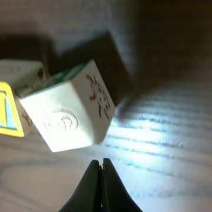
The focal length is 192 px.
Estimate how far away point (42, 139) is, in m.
0.14
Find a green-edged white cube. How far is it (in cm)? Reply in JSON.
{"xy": [69, 115], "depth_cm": 8.0}
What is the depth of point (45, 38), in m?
0.10
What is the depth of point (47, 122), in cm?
8.4
